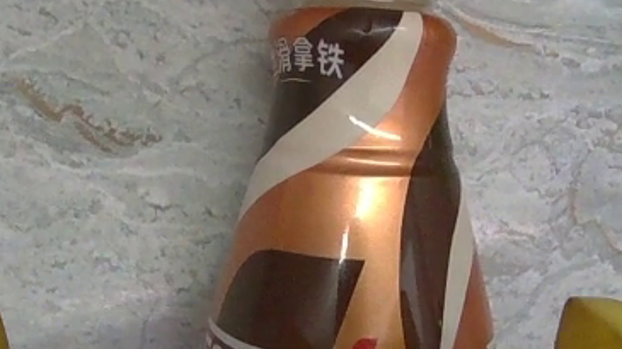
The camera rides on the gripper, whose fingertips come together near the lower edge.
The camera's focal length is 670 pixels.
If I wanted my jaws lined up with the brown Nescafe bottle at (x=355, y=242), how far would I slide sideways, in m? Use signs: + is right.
+0.013
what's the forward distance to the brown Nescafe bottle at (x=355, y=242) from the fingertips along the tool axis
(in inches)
0.9
